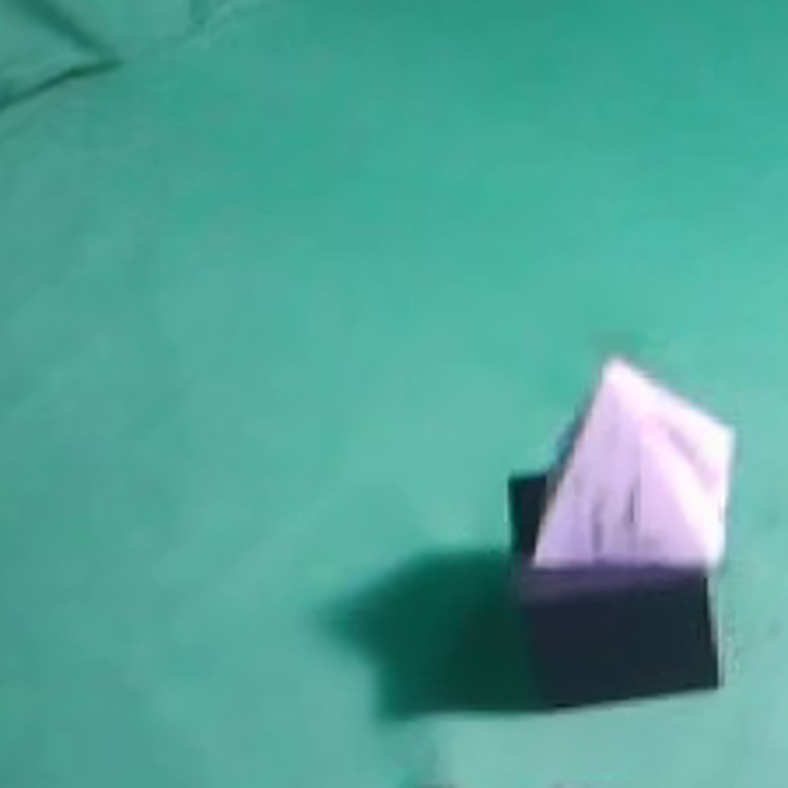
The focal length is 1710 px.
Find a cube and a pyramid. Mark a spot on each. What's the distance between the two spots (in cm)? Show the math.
Cube: at (618, 628), depth ≈ 54.2 cm
Pyramid: at (642, 485), depth ≈ 53.0 cm
Offset in the image plane ≈ 4.6 cm
Depth offset = 54.2 - 53.0 = 1.2 cm
Straight-line distance = √(offset in the image plane² + depth offset²) = √(4.6² + 1.2²) = 4.8 cm
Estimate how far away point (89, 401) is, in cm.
73.7
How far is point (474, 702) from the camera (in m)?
0.57
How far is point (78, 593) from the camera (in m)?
0.65
